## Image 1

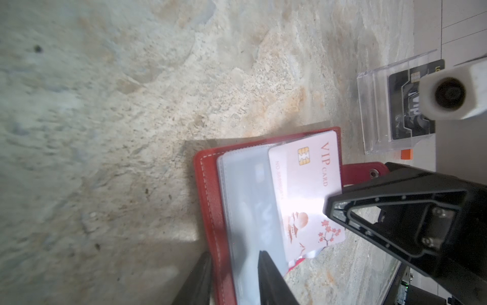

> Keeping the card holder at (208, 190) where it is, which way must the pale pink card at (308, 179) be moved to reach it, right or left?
left
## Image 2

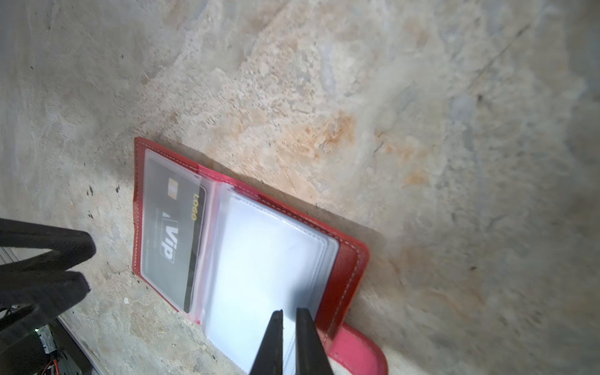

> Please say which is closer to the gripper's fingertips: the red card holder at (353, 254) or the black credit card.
the red card holder
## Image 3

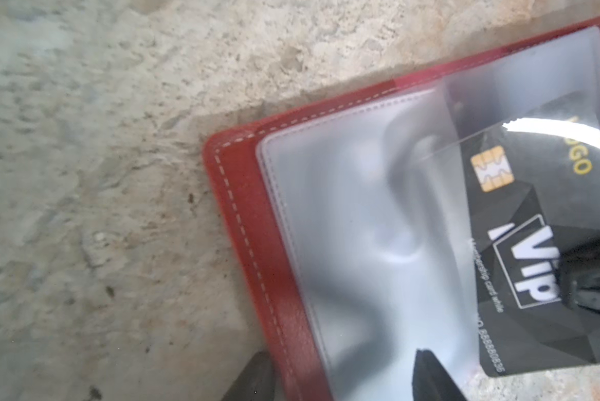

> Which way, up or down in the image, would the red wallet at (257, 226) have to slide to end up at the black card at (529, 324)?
down
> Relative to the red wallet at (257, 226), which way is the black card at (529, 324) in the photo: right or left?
right
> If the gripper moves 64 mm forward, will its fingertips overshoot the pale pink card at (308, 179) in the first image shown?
yes
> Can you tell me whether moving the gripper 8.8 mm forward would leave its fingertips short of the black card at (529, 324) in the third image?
yes
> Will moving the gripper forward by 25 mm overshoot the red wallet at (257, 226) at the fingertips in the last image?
yes
